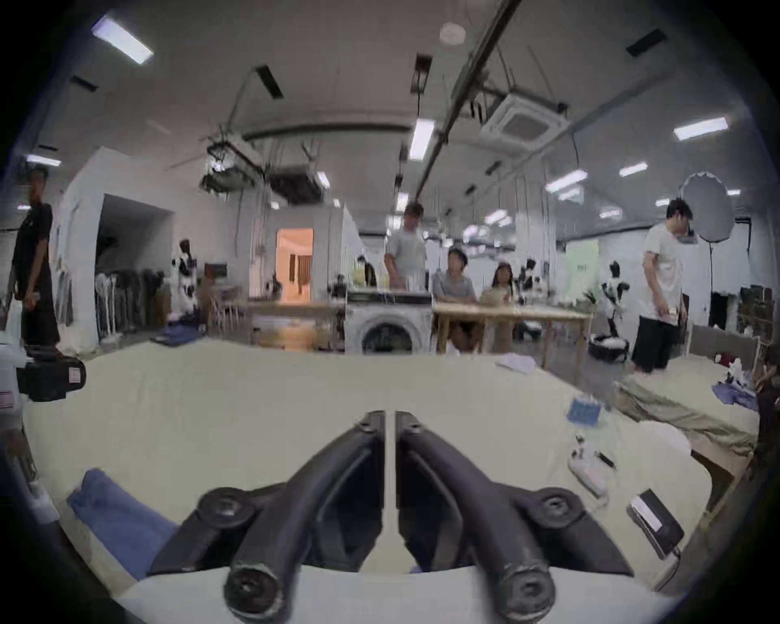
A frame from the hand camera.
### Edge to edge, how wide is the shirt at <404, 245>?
Around 34.5cm

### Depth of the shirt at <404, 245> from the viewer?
Around 208.0cm

